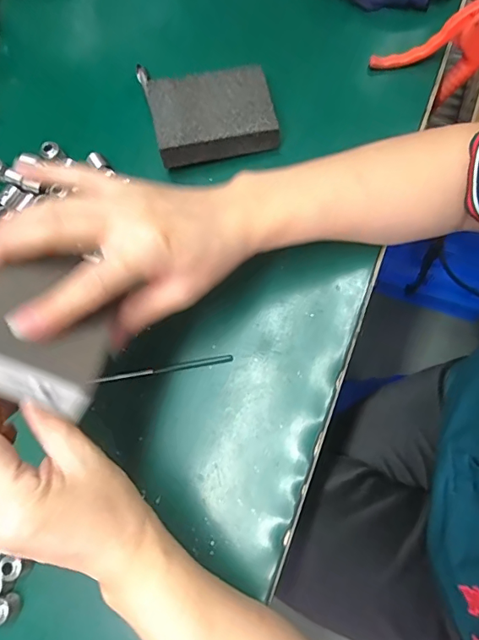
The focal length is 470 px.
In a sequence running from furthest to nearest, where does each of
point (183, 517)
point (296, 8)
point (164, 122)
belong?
point (296, 8)
point (164, 122)
point (183, 517)

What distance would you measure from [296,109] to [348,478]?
0.365 meters

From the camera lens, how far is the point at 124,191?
285mm

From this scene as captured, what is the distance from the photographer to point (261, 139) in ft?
1.252

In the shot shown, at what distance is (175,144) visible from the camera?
372 millimetres

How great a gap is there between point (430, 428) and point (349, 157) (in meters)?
0.271

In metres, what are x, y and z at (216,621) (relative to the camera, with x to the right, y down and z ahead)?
(-0.012, 0.164, 0.258)

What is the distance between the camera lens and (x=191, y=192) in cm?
30.2

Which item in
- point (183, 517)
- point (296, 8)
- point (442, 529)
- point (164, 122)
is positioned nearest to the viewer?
point (442, 529)

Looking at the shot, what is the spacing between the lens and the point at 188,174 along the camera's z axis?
40.0cm

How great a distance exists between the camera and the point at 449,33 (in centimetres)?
37.4

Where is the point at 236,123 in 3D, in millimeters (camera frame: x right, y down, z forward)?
(-1, -157, 377)

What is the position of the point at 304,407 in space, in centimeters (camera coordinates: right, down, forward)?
(4.8, 6.4, 34.0)

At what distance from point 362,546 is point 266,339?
187 mm

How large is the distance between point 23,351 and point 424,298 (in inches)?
37.56

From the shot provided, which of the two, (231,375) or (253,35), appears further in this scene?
(253,35)

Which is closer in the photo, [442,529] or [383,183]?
[442,529]

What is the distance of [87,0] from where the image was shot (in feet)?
1.565

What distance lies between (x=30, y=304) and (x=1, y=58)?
350 mm

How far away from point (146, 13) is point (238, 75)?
199 millimetres

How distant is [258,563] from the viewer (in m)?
0.313

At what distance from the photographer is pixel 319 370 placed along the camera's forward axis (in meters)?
0.344

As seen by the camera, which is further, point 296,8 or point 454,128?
point 296,8
